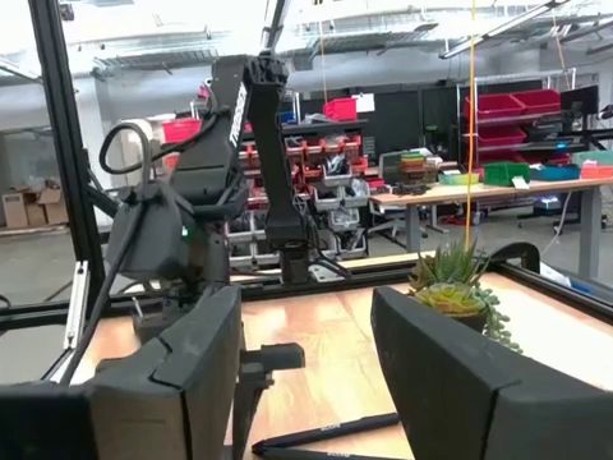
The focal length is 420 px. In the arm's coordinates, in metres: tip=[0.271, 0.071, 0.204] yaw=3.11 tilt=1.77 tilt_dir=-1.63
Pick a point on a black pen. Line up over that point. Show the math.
Black pen: pixel (325, 433)
Going straight down, the gripper lands: below the picture
Offset right in the picture ≈ 0.015 m
Offset up in the picture ≈ 0.233 m
Picture right, in the arm's axes = (cos(yaw), sin(yaw)) = (cos(3.11), sin(3.11)) = (-1.000, 0.032)
Picture up, in the arm's axes = (-sin(yaw), cos(yaw)) = (-0.032, -1.000)
Move = offset right × picture right + offset up × picture up = 0.015 × (-1.000, 0.032) + 0.233 × (-0.032, -1.000) = (-0.022, -0.233) m
Goal = tip + move = (0.271, 0.071) + (-0.022, -0.233) = (0.249, -0.162) m
Distance to move = √((-0.022)² + (-0.233)²) = 0.234 m
Lined up already (within 0.02 m)? 0.234 ≥ 0.02, so no
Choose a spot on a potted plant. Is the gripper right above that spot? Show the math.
Potted plant: pixel (452, 289)
Going straight down, the gripper lands: below the picture
Offset right in the picture ≈ 0.188 m
Offset up in the picture ≈ 0.357 m
Picture right, in the arm's axes = (cos(yaw), sin(yaw)) = (cos(3.11), sin(3.11)) = (-1.000, 0.032)
Picture up, in the arm's axes = (-sin(yaw), cos(yaw)) = (-0.032, -1.000)
Move = offset right × picture right + offset up × picture up = 0.188 × (-1.000, 0.032) + 0.357 × (-0.032, -1.000) = (-0.199, -0.351) m
Goal = tip + move = (0.271, 0.071) + (-0.199, -0.351) = (0.072, -0.280) m
Distance to move = √((-0.199)² + (-0.351)²) = 0.403 m
Lined up (within 0.02 m)? 0.403 ≥ 0.02, so no
